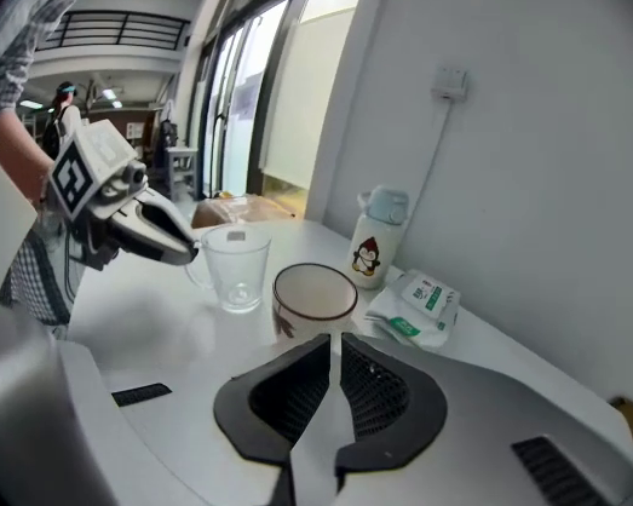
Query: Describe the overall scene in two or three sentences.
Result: A white table stands against a plain wall, holding a few drink containers and a packet with green and white markings. On the left, a person's arm is next to another gripper device bearing a black-and-white square marker. Behind them is an indoor space with glass doors and another person in the background.
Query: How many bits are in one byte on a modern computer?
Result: Eight
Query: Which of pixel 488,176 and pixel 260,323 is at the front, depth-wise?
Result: Pixel 260,323
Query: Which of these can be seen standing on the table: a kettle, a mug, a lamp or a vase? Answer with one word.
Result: Mug
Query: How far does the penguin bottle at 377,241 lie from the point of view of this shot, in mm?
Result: 282 millimeters
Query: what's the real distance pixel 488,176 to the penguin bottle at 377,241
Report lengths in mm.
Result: 338 millimeters
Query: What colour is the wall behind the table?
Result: White or pale grey
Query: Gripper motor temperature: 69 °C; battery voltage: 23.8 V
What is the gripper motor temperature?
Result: 69 °C
